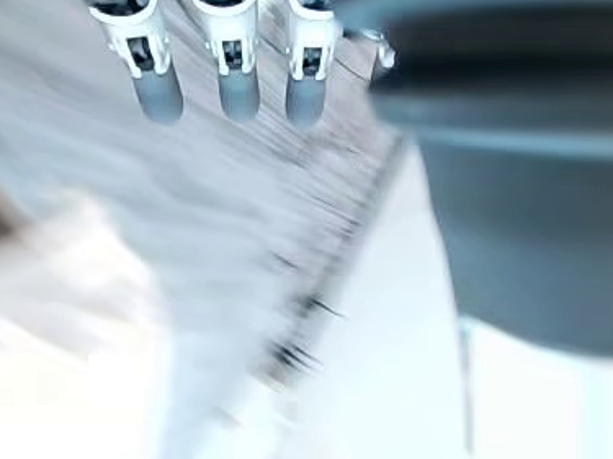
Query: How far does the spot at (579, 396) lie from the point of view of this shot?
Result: About 108 millimeters
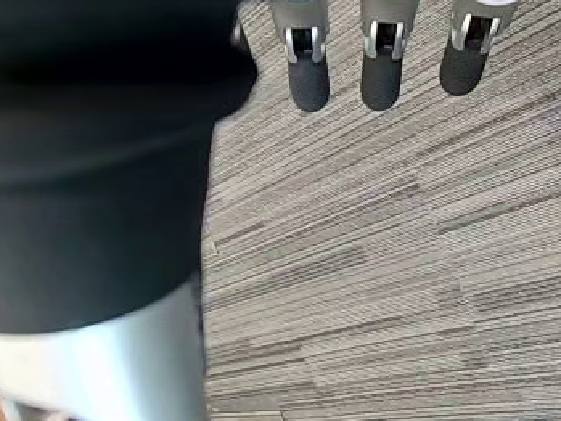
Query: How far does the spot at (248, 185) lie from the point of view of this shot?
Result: About 876 millimeters
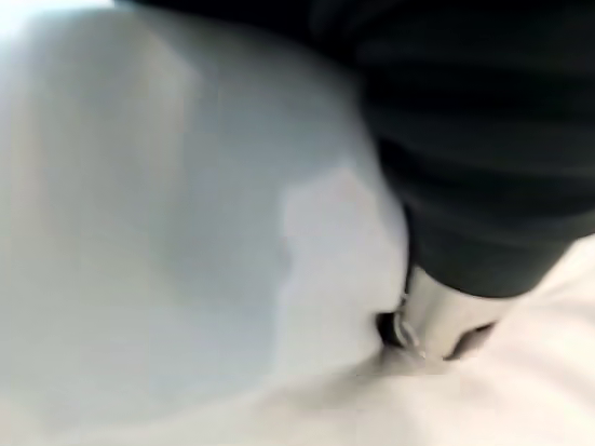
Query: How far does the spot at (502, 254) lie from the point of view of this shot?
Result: About 63 millimeters
